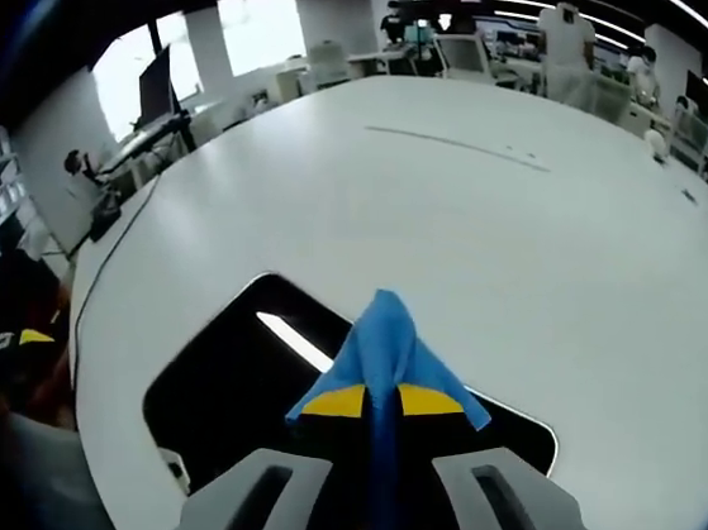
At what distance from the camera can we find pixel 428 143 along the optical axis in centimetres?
33.9

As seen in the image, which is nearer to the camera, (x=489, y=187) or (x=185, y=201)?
(x=489, y=187)

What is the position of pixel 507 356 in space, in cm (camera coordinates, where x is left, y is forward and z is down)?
(-8.8, 13.1, 5.3)

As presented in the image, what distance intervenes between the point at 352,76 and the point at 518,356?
377.1 cm

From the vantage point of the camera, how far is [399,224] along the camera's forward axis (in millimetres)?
224

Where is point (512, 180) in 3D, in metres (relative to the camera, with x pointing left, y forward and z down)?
(-0.176, 0.252, -0.096)

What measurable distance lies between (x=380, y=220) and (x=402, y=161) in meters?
0.12

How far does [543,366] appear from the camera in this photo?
0.12 metres

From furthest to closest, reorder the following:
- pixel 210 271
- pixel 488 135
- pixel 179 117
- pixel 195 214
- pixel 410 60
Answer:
pixel 410 60
pixel 179 117
pixel 488 135
pixel 195 214
pixel 210 271

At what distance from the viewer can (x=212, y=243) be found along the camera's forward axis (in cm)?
25.4

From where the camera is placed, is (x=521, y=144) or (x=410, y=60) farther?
(x=410, y=60)

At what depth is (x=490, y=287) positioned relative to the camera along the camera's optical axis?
16.5 centimetres

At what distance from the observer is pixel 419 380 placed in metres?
0.11

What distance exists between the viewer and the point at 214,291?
206 millimetres

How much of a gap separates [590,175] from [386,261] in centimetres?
33.3

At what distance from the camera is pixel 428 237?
0.682 feet

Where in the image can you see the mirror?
(238,400)

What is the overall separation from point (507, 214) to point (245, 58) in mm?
5244
